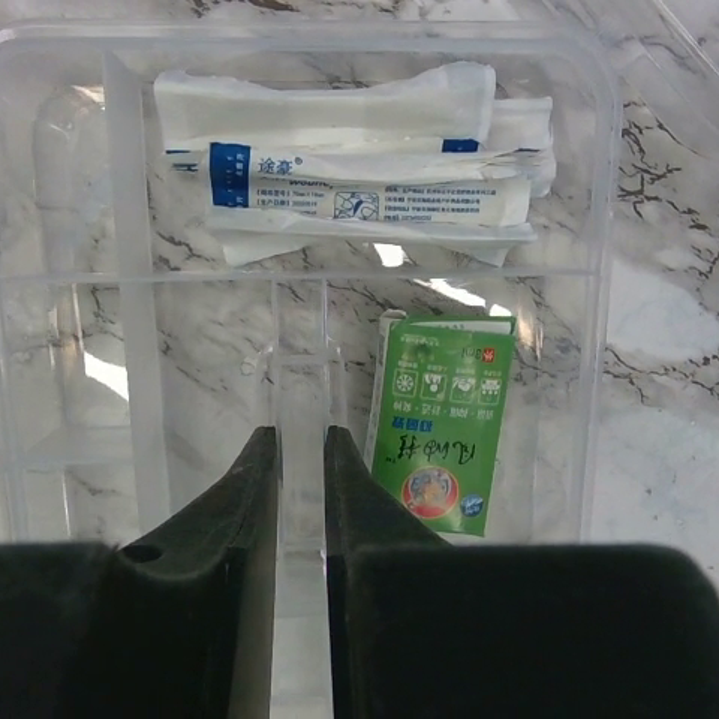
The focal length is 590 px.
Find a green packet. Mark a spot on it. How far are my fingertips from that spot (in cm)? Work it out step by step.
Where the fingertips would meet: pixel (306, 440), depth ≈ 14.9 cm
Green packet: pixel (441, 381), depth ≈ 15.3 cm
Ahead = object depth - fingertip depth = 15.3 - 14.9 = 0.4 cm
Right of the fingertips ≈ 3.5 cm
Down from the fingertips ≈ -1.5 cm
Distance = √(ahead² + right² + down²) = √(0.4² + 3.5² + (-1.5)²) = 3.8 cm
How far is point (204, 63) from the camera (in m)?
0.156
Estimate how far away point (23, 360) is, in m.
0.169
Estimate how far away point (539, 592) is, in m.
0.032
